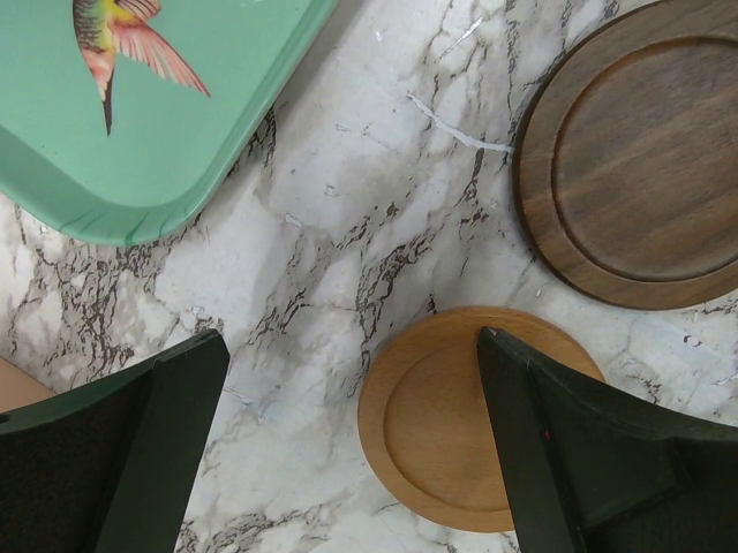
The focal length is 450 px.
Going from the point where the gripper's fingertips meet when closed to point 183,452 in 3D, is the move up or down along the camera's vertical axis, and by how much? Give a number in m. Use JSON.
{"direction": "down", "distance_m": 0.025}

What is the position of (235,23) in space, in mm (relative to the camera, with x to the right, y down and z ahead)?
(-43, -81, 139)

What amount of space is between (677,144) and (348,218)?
0.10m

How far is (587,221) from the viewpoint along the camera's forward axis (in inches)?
5.48

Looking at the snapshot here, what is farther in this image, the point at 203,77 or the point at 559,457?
the point at 203,77

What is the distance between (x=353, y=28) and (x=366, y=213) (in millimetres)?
57

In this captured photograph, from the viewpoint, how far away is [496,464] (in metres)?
0.17

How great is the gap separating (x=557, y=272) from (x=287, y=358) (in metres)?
0.10

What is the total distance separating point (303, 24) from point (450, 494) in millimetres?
169

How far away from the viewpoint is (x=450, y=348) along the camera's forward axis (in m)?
0.16

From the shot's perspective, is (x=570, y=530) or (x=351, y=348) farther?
(x=351, y=348)

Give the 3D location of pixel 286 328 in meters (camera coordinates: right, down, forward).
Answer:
(-0.032, 0.017, 0.169)

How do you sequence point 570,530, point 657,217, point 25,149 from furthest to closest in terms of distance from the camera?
point 25,149 → point 657,217 → point 570,530

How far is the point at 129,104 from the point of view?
150 mm

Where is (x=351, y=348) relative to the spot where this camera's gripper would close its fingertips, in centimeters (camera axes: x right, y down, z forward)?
(-0.1, 0.6, 1.8)

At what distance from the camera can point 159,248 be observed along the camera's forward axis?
16.7cm

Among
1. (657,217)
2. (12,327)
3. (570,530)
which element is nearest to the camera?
(570,530)

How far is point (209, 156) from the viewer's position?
15.2 cm

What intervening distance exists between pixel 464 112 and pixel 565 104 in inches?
1.17

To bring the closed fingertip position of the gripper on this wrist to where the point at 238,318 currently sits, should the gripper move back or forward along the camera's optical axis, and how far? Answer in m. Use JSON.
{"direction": "forward", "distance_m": 0.021}

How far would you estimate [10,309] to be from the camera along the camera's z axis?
182mm

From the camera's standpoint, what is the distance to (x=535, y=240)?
0.14 metres

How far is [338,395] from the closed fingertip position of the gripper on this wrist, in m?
0.04

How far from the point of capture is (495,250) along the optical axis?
0.15 metres

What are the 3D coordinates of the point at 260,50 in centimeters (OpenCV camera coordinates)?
(-3.6, -7.3, 14.1)

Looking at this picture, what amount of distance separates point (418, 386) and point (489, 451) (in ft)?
0.12

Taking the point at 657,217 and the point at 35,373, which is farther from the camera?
the point at 35,373
